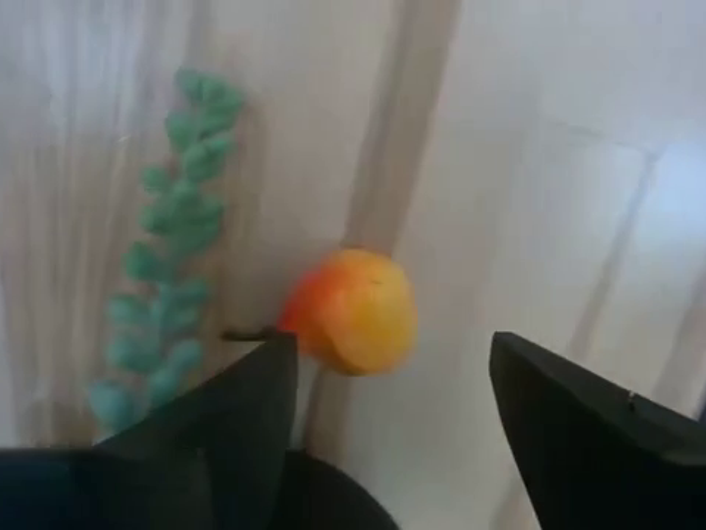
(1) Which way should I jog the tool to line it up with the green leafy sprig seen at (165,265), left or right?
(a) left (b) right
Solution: (a) left
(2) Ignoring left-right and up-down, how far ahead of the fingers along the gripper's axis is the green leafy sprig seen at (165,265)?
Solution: 1.8 centimeters.
